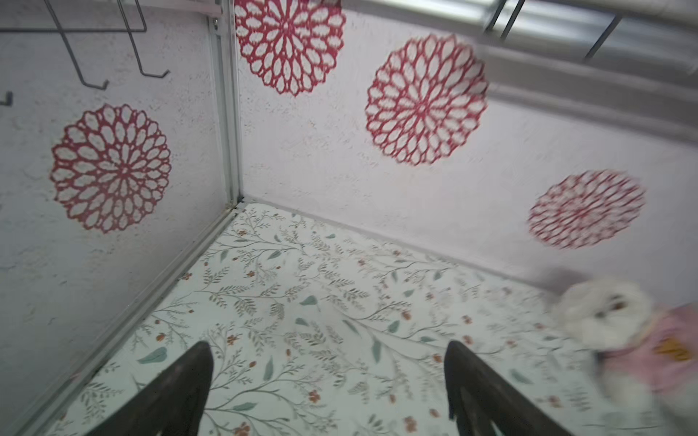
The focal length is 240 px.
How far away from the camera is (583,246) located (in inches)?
20.44

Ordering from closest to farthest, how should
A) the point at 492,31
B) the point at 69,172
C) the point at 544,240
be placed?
the point at 69,172
the point at 492,31
the point at 544,240

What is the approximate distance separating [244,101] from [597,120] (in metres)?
0.64

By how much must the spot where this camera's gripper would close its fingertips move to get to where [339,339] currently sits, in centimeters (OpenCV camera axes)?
(0.9, 13.9, 30.1)

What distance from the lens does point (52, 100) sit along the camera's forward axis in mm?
248

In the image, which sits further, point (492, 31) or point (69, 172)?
point (492, 31)

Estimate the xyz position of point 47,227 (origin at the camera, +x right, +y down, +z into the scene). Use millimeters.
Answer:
(-317, 12, 269)

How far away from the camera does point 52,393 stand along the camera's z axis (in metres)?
0.29

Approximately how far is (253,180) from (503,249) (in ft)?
2.04

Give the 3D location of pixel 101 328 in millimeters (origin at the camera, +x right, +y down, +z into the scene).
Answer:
(-339, 154, 356)

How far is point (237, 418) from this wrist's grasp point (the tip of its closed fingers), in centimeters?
29.7

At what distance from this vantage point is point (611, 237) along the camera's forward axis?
49.6cm

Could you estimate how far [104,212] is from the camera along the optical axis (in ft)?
1.07

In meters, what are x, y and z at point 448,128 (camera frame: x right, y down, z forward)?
(0.218, -0.156, 0.460)

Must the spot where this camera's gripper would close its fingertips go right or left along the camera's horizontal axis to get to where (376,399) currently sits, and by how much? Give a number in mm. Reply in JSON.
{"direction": "right", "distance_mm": 60}

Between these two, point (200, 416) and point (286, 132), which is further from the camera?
point (286, 132)

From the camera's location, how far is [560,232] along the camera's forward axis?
516 millimetres

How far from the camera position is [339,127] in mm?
502

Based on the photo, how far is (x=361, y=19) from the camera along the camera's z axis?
39.5cm

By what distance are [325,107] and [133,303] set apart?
461mm

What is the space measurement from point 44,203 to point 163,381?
329mm

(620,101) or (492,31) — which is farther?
(620,101)

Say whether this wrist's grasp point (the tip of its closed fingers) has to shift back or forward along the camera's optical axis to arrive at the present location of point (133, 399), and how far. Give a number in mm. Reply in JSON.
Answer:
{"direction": "back", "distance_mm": 30}

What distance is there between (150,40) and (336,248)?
0.45m

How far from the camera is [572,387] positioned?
15.68 inches

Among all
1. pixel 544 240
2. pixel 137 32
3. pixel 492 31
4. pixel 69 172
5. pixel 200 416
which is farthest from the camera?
pixel 544 240

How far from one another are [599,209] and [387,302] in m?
0.45
